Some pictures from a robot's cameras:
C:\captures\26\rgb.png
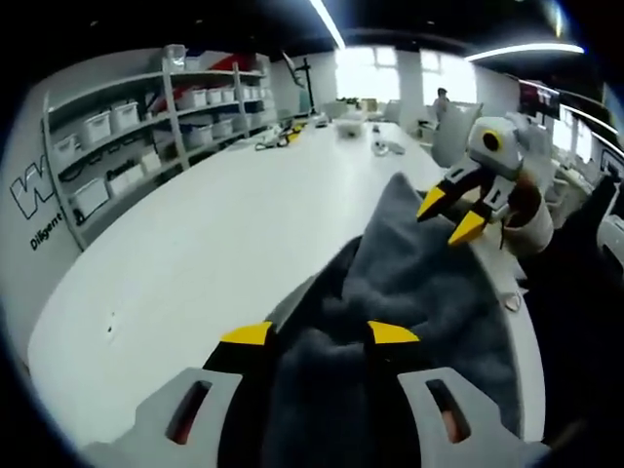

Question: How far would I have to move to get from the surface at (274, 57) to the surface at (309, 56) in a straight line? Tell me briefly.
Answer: Straight line: 96 cm.

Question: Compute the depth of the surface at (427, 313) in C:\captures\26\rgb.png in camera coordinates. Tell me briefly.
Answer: Roughly 17 cm from the viewpoint.

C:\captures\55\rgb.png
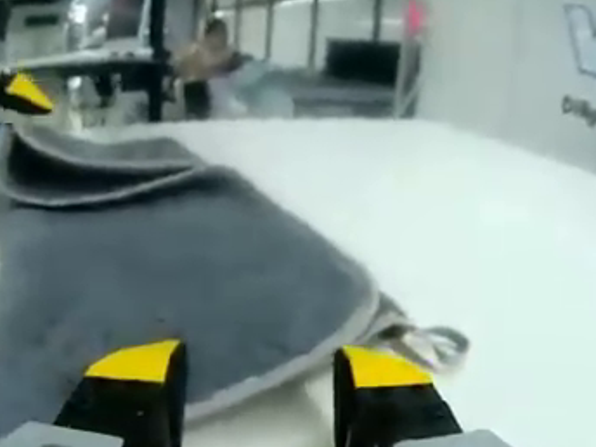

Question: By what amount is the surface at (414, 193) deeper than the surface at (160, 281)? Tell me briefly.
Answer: Roughly 24 cm.

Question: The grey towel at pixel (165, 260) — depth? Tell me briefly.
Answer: About 17 cm.

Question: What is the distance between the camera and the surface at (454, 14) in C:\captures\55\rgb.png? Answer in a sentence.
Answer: I'd say 219 cm.

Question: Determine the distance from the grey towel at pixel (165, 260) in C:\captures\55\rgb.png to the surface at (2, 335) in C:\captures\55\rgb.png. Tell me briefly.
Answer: Just about 8 cm.

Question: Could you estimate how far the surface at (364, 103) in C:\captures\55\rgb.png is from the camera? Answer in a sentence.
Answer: The surface at (364, 103) in C:\captures\55\rgb.png sits about 249 cm away.

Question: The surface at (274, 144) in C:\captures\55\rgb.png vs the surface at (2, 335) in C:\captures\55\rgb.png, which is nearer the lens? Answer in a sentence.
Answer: The surface at (2, 335) in C:\captures\55\rgb.png is nearer.

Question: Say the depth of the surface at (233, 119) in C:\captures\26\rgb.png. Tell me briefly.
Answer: About 300 cm from the camera.

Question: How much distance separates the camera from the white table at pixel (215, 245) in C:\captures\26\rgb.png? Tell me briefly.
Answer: Looks like 34 cm.

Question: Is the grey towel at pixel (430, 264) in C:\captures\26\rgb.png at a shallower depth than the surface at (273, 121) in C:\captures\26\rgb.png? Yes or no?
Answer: Yes.

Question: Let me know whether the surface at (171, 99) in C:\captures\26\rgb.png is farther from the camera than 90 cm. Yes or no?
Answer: Yes.

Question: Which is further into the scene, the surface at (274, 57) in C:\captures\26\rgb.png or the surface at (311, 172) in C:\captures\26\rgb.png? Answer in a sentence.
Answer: That would be the surface at (274, 57) in C:\captures\26\rgb.png.

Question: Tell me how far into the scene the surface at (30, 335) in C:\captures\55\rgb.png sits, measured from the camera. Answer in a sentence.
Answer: It's 10 cm away.

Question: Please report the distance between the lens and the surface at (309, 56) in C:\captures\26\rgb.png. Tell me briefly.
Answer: Estimated at 412 cm.

